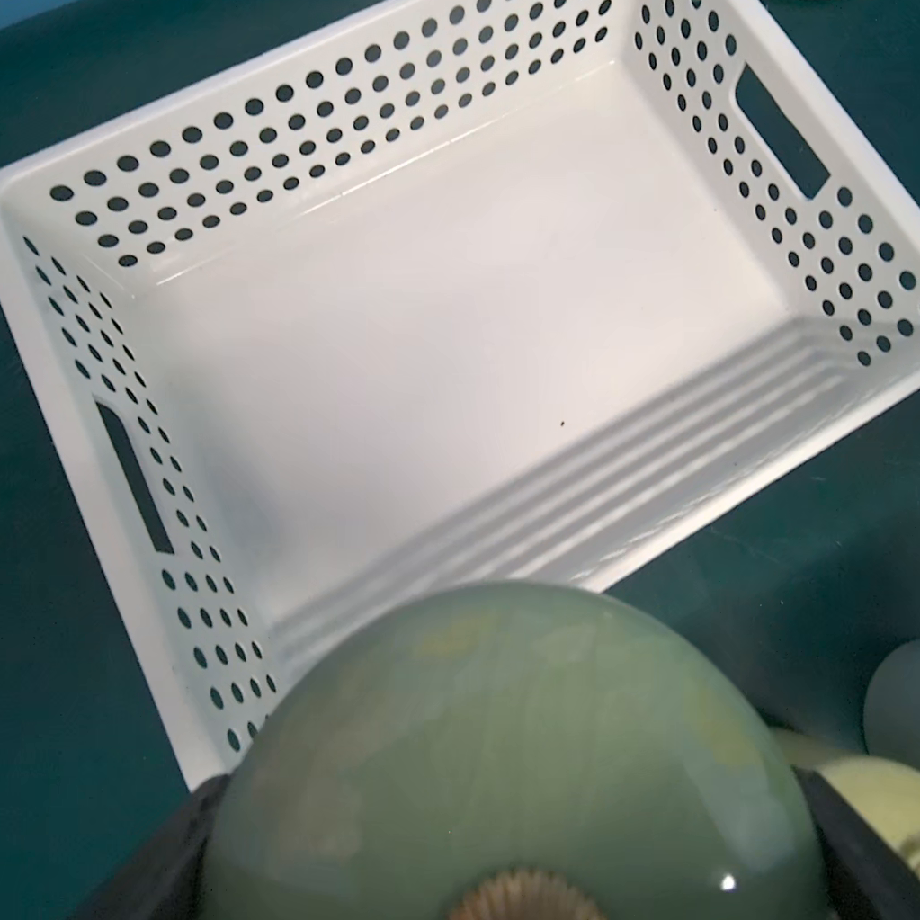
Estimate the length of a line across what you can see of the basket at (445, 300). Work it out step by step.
True span ≈ 33.4 cm
Edges: (73, 489), (849, 120)
Span in the image = √((849 - 73)² + (489 - 120)²) = 859 px
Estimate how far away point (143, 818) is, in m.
0.261
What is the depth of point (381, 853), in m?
0.065
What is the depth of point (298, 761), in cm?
7.1
